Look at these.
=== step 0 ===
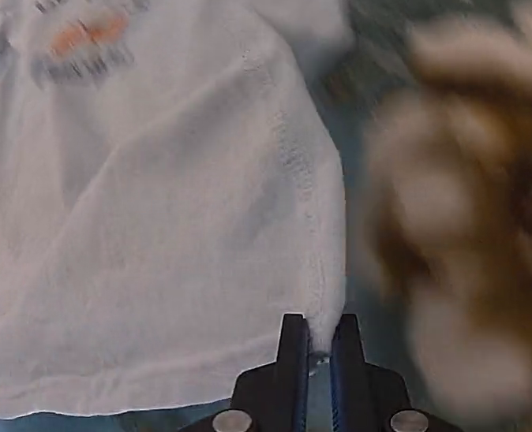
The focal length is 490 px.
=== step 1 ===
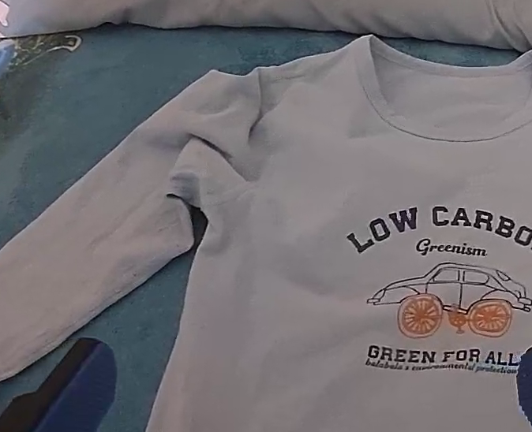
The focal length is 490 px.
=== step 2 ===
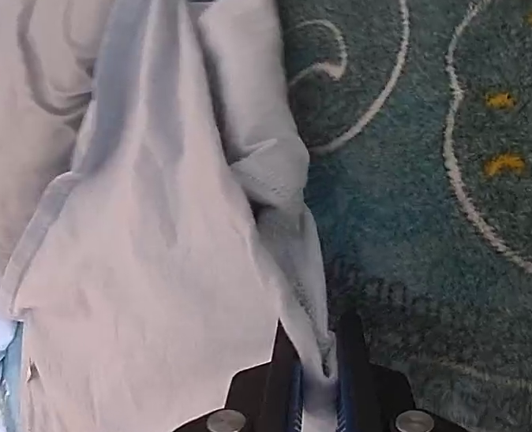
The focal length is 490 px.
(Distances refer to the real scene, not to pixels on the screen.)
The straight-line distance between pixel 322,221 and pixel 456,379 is 74 mm.
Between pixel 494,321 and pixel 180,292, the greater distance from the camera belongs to pixel 180,292.
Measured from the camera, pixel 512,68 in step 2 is 126 mm away.
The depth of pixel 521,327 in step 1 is 248 mm.
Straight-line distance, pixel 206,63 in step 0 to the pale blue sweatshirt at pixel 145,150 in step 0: 54 mm.
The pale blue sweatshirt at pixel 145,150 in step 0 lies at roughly 236 mm from the camera.
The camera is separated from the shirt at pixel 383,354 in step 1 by 255 mm.
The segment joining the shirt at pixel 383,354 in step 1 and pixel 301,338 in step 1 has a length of 47 mm.
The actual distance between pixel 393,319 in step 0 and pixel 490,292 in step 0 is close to 39 mm.
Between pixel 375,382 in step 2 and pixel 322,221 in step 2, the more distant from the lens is pixel 322,221 in step 2.
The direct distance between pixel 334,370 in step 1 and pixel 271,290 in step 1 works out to 61 mm.
